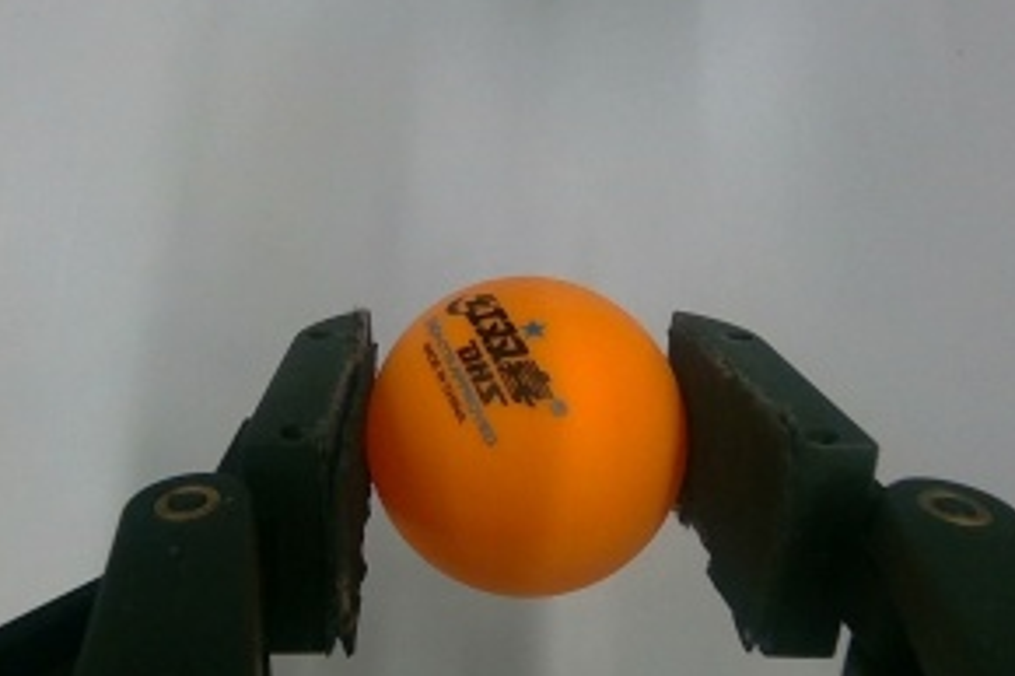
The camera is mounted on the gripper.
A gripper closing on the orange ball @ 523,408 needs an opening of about 3.4 cm.
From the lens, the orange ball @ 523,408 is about 7.5 cm away.
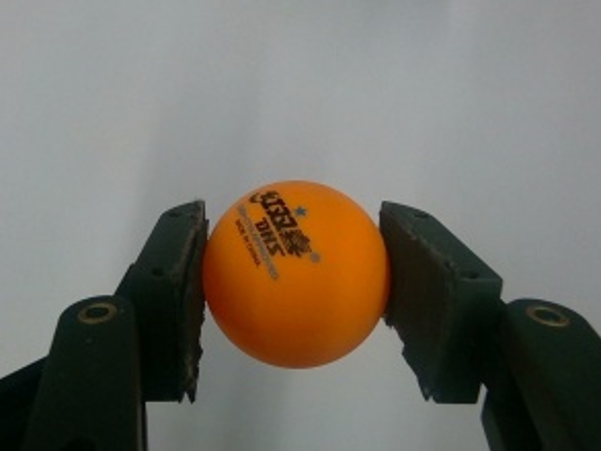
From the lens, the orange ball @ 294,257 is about 7.5 cm away.
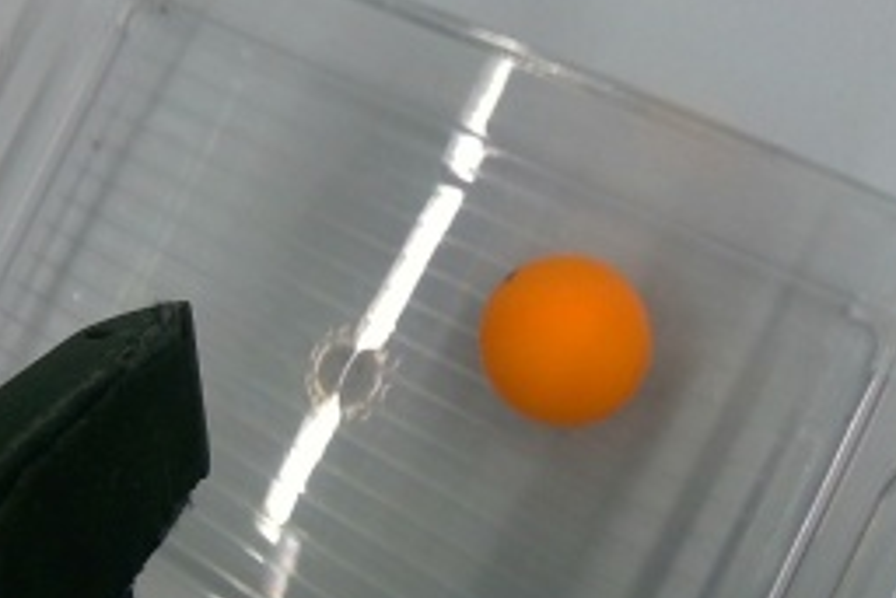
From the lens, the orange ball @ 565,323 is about 16.9 cm away.
